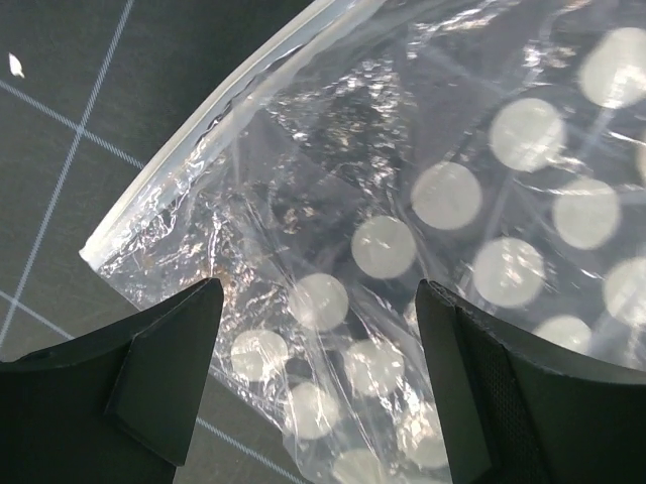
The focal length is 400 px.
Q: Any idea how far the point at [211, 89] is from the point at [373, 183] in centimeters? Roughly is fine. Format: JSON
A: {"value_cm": 9}
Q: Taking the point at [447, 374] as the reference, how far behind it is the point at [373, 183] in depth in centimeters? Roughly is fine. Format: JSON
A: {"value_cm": 7}
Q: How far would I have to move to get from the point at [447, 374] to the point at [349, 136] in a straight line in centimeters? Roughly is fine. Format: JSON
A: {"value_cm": 11}
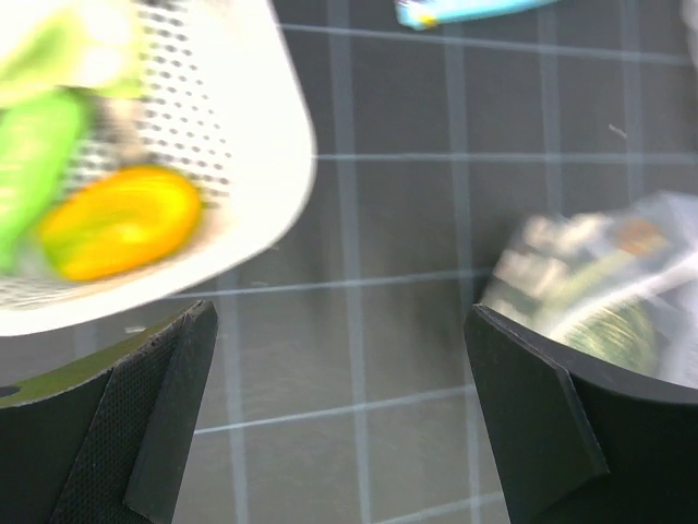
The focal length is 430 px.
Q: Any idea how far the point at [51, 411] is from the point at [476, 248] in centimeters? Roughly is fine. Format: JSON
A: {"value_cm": 37}
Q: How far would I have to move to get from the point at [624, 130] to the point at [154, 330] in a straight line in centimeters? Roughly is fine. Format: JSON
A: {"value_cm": 50}
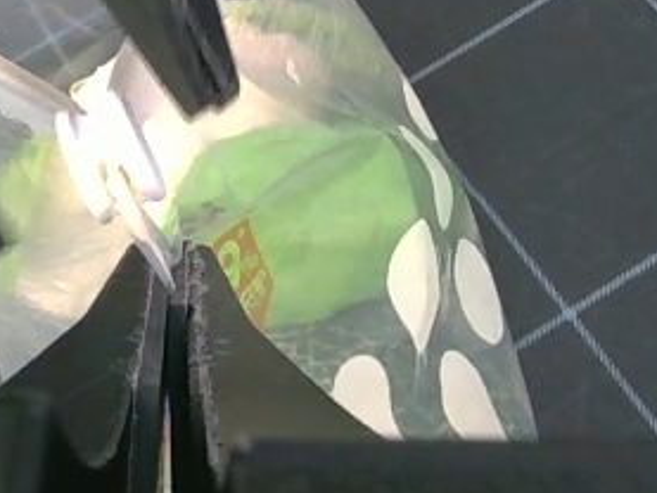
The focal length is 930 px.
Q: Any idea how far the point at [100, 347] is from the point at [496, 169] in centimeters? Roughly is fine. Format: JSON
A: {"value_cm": 29}
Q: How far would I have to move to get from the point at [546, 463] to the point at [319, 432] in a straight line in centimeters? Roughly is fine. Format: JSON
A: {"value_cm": 5}
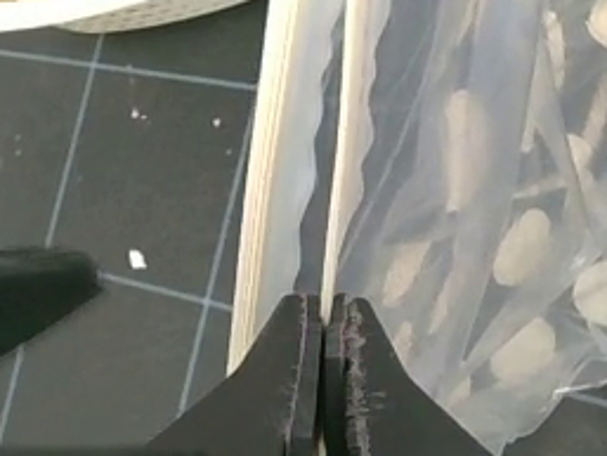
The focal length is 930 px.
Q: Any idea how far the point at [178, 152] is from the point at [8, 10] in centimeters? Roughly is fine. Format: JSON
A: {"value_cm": 11}
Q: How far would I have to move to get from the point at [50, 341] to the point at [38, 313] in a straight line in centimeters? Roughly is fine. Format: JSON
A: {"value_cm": 32}
